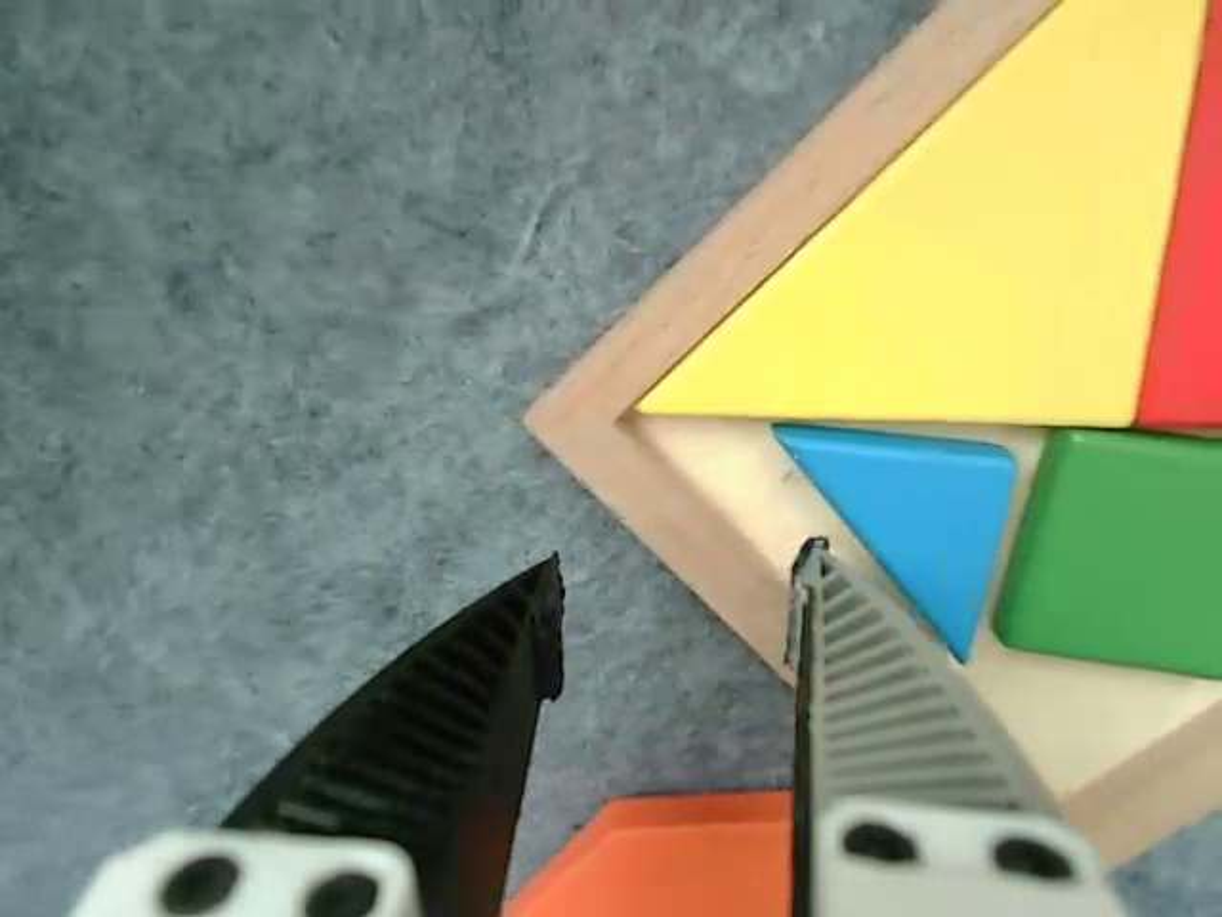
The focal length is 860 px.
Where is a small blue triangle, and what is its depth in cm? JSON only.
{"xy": [923, 501], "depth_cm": 12.6}
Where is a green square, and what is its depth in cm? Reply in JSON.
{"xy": [1114, 577], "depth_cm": 12.6}
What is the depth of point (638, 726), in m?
0.153
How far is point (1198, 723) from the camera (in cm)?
13.9
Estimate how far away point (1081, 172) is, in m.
0.110
